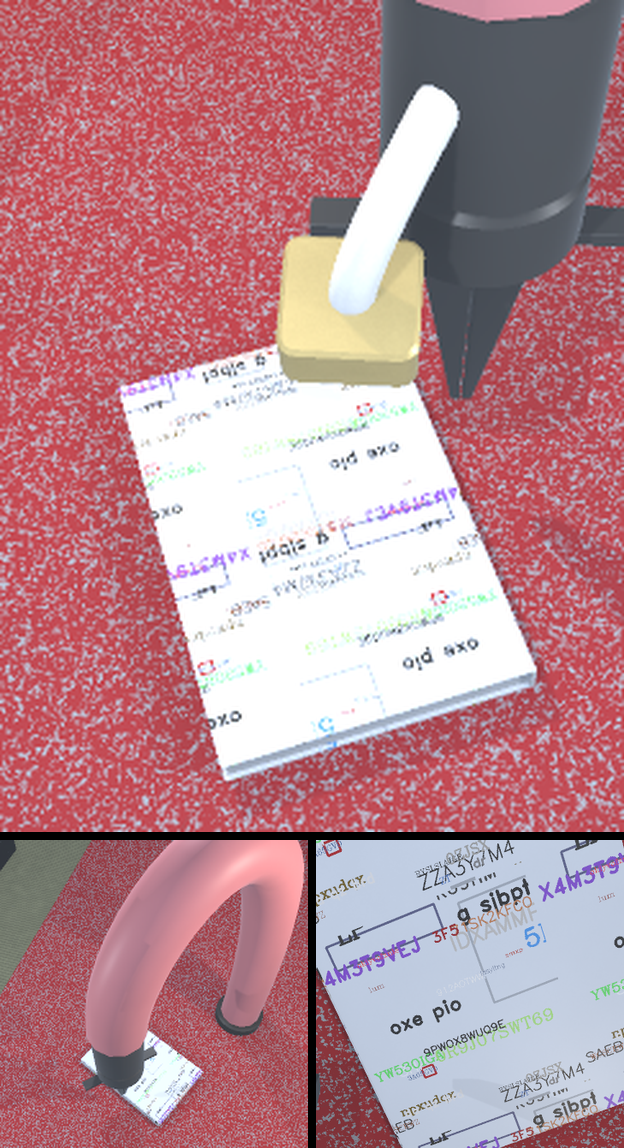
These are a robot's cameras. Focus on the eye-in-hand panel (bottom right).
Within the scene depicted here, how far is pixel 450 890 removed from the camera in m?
0.14

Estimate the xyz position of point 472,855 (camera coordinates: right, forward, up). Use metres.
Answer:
(0.001, 0.135, 0.050)

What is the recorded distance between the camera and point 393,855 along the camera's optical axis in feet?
0.43

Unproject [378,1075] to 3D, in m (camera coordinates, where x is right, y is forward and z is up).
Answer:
(-0.037, 0.151, -0.033)

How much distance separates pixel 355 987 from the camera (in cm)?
14.1

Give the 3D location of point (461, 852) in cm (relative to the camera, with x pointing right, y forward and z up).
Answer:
(-0.3, 13.5, 5.1)

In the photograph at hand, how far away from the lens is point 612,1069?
0.16 meters

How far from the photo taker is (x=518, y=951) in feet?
0.48

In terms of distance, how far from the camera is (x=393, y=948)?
0.457ft

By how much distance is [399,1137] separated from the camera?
15.9 centimetres

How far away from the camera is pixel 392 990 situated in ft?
0.47

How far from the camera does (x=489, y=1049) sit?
0.15 metres
